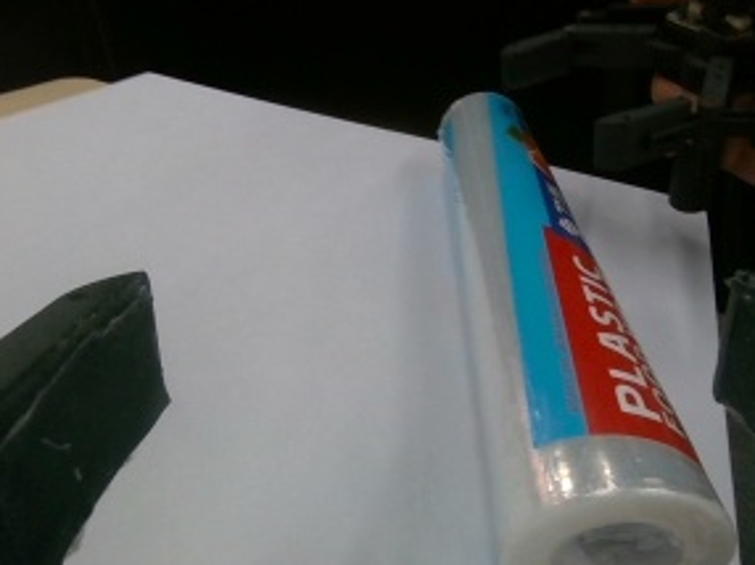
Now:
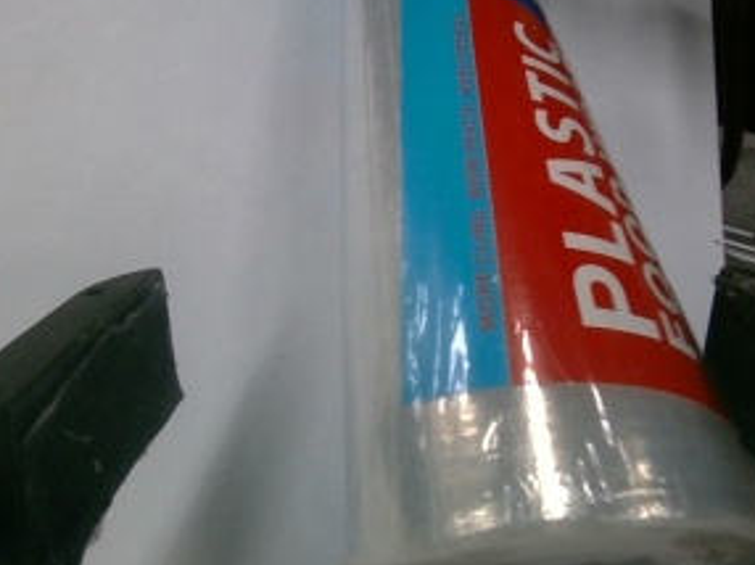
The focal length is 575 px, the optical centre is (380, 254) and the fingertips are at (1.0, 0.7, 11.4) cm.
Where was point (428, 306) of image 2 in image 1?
[538, 405]
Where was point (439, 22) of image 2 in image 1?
[529, 256]
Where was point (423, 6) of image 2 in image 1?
[519, 246]
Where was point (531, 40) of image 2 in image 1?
[584, 266]
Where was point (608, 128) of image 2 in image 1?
[634, 319]
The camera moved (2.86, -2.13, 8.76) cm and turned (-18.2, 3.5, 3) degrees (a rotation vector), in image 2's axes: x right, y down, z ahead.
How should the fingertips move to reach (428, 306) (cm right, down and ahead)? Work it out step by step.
Match in image 1: (538, 405)
Lens distortion: small
With the camera's turn undone = (538, 405) rotated by (18.2, -3.5, -3) degrees = (499, 211)
Shift in y = 211 − 306 = -95 px
Pixels from centre = 211 − 254 = -43 px
Depth = (focal length × move down − pixels from centre × move ahead) / shift = (575 × (-2.13) − (-43) × 8.76) / (-95) = (-1224.75 − (-376.68)) / (-95) = -848.07 / (-95) = 8.9 cm
Right of the camera = (x − centre x) × depth / focal length = (428 − 380) × 8.9 / 575 = 0.7 cm
Down from the camera = (y − centre y) × depth / focal length = (306 − 254) × 8.9 / 575 = 0.8 cm
From the fingertips = (right, down, depth) − fingertips = (0.7, 0.8, 8.9) − (1.0, 0.7, 11.4) = (-0.3, 0.1, -2.5) cm
Between the fingers? yes
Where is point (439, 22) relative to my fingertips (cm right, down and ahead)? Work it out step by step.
Match in image 1: (529, 256)
Lens distortion: small
With the camera's turn undone = (529, 256) rotated by (18.2, -3.5, -3) degrees = (494, 61)
Shift in x = 494 − 439 = 55 px
Pixels from centre = 494 − 380 = 114 px
Depth = (focal length × move right − pixels from centre × move ahead) / shift = (575 × 2.86 − 114 × 8.76) / 55 = (1644.5 − 998.64) / 55 = 645.86 / 55 = 11.7 cm
Right of the camera = (x − centre x) × depth / focal length = (439 − 380) × 11.7 / 575 = 1.2 cm
Down from the camera = (y − centre y) × depth / focal length = (22 − 254) × 11.7 / 575 = -4.7 cm
From the fingertips = (right, down, depth) − fingertips = (1.2, -4.7, 11.7) − (1.0, 0.7, 11.4) = (0.2, -5.4, 0.3) cm
Between the fingers? no
